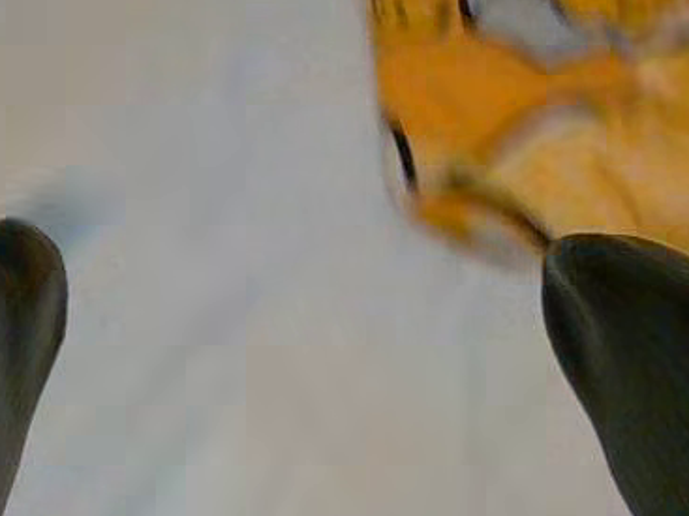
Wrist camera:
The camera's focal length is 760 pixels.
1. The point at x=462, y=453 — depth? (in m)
Maybe 0.234 metres.
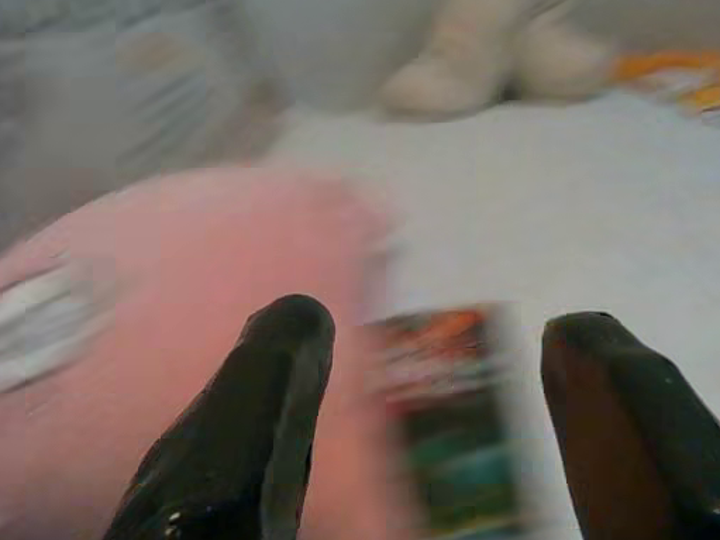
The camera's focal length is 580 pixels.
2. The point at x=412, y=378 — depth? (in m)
Maybe 0.379 metres.
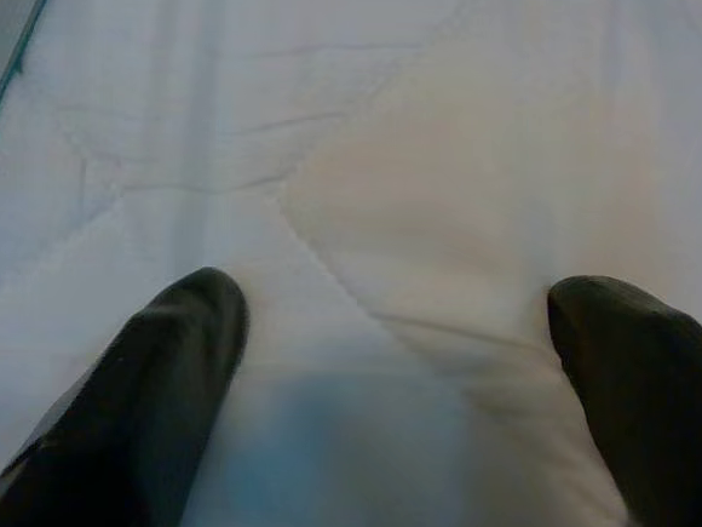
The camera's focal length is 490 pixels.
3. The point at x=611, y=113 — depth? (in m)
Maybe 0.115 metres.
